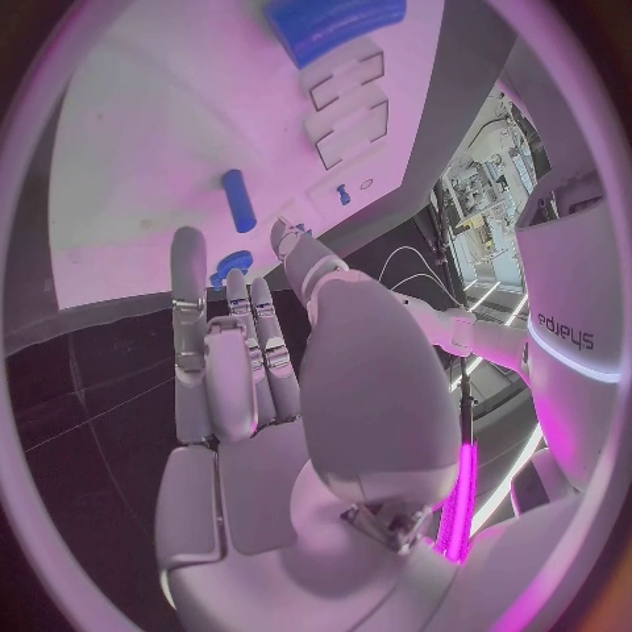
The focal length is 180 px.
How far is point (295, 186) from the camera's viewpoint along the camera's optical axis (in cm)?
17.9

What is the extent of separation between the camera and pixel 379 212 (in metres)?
0.40

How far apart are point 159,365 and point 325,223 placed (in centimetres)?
70.6

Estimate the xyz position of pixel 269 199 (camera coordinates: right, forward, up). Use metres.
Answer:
(-0.045, 0.179, 0.104)

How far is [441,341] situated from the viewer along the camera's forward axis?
1.336ft

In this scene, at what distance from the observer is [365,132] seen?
11.6 centimetres

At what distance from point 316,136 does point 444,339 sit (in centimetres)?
49.6

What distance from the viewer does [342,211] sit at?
0.30 metres

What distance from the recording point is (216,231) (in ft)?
0.59

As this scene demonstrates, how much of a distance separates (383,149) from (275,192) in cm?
13.8

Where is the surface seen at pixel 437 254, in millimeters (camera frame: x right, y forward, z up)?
(555, 640, 212)

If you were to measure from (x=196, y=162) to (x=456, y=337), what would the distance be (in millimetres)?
600

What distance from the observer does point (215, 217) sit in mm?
158

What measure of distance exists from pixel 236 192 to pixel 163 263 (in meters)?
0.14

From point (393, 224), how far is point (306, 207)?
1.650ft

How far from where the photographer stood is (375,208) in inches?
14.43

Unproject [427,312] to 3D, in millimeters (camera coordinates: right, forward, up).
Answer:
(290, 386, 6)

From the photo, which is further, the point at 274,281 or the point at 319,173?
the point at 274,281

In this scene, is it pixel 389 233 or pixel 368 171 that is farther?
pixel 389 233

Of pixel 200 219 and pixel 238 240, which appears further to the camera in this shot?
pixel 238 240

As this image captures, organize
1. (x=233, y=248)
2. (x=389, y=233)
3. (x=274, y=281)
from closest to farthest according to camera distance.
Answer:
(x=233, y=248), (x=274, y=281), (x=389, y=233)

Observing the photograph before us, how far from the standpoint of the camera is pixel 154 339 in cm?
54.3

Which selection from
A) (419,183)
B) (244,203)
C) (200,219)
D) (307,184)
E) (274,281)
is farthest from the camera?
(274,281)
